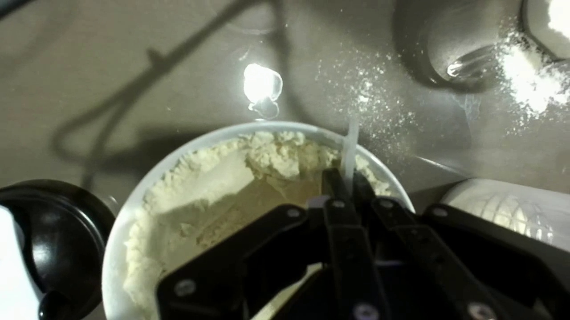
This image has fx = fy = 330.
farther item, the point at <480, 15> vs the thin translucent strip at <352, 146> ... the point at <480, 15>
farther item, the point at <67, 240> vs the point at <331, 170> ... the point at <67, 240>
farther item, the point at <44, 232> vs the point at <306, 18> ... the point at <306, 18>
